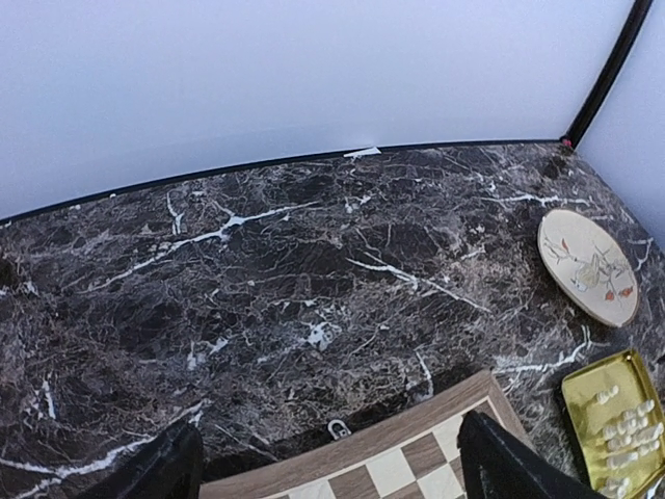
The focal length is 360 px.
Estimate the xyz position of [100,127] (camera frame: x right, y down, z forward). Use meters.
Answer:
(-0.265, -0.146, 0.348)

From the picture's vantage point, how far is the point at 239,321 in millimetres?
321

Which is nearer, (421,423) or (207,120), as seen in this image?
(421,423)

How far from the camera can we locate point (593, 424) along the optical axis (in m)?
0.279

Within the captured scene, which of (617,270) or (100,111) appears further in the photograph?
(617,270)

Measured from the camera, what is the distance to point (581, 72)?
1.812 ft

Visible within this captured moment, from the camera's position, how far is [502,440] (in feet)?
0.226

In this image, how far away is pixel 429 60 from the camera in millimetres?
444

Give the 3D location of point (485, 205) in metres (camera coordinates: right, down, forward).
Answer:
(0.232, -0.065, 0.473)

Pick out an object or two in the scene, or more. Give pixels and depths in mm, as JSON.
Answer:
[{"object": "oval bird-painted plate", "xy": [588, 267], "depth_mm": 412}]

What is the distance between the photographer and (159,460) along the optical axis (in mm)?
66

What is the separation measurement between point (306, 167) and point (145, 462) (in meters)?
0.433

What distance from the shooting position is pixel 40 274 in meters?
0.313

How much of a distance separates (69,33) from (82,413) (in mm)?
367

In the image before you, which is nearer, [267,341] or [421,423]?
[421,423]

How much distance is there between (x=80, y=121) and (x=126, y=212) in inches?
4.97

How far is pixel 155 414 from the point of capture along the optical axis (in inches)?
10.05

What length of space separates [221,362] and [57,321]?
182mm
